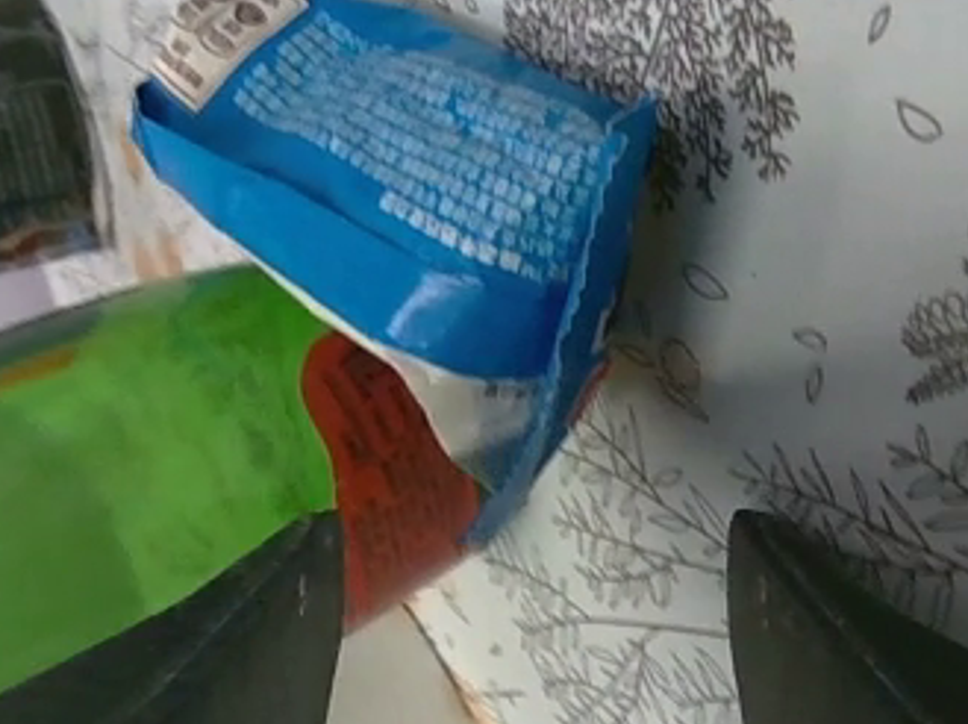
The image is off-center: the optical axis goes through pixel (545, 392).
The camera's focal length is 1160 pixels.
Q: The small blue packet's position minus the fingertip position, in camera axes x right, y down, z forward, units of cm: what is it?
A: (-1.1, -4.3, -1.3)
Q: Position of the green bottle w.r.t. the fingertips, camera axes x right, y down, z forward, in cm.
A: (-7.0, -0.4, 0.5)
